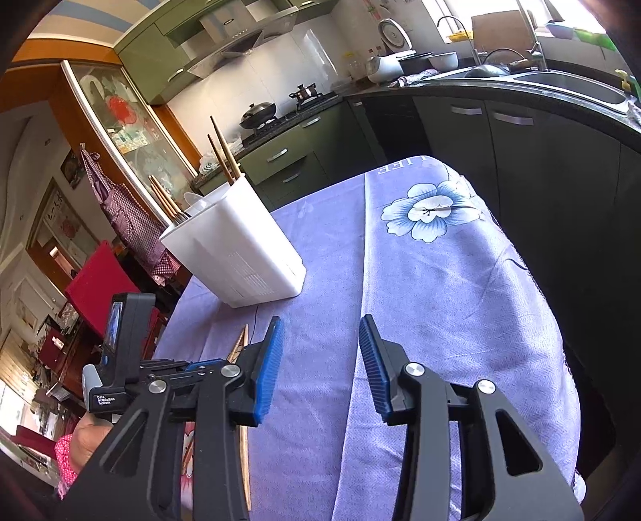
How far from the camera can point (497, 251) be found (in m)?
0.20

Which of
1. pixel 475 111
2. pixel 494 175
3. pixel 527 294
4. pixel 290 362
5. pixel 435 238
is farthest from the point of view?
pixel 494 175

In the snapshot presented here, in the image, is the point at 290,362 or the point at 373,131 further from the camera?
the point at 373,131

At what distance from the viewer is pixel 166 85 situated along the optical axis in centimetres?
124.4

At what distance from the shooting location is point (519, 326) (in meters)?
0.15

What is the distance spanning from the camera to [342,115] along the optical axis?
4.977 feet

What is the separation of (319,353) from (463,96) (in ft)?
2.44

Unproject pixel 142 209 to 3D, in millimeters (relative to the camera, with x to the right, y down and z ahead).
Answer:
(-983, -306, 1101)

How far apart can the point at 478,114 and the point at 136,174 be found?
159.2cm

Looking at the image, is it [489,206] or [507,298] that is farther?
[489,206]

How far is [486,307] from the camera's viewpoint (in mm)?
178

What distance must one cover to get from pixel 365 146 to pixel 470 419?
6.211 ft

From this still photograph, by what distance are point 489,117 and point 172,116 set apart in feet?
7.72

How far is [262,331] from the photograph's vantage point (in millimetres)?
300

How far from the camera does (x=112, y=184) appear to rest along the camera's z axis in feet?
3.21

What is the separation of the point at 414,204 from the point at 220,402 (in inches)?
13.51

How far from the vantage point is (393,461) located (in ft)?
0.43

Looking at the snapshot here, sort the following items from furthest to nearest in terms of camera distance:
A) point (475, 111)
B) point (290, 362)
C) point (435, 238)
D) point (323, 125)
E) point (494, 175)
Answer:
1. point (323, 125)
2. point (494, 175)
3. point (475, 111)
4. point (435, 238)
5. point (290, 362)

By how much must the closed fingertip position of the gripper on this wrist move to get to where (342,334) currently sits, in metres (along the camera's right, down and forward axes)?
(0.023, 0.034, 0.112)

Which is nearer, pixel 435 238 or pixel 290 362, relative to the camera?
pixel 290 362

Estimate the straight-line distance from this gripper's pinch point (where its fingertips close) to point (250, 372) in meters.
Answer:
0.05

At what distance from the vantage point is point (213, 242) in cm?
26.0

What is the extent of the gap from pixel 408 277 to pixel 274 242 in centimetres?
15.4

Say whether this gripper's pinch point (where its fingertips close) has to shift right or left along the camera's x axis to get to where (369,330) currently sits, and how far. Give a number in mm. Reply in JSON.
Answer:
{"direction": "right", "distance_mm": 22}

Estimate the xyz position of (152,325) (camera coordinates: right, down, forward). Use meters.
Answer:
(-0.996, 0.367, 1.212)

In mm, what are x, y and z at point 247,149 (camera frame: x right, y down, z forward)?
(-493, -804, 1544)

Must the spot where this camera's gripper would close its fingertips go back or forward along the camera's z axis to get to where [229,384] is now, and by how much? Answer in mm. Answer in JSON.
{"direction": "back", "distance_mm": 58}
